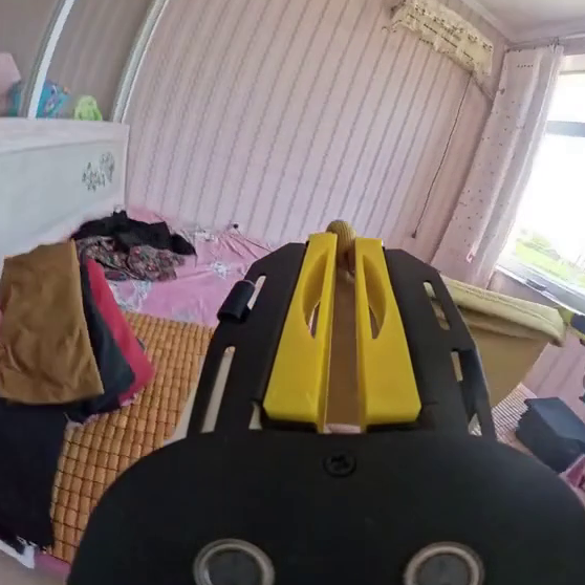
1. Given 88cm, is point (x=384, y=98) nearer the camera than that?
Nope
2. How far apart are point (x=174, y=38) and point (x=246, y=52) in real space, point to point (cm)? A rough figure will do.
A straight line from point (x=174, y=38) to point (x=246, y=52) would be 52cm long.
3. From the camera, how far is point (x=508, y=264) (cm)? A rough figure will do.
Seen from the camera, point (x=508, y=264) lies at a depth of 191cm.
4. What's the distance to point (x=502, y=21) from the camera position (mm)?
The depth of point (x=502, y=21) is 1540mm.
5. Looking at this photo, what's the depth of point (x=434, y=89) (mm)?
The estimated depth of point (x=434, y=89) from the camera is 1886mm.
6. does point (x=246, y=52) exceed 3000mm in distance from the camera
Nope
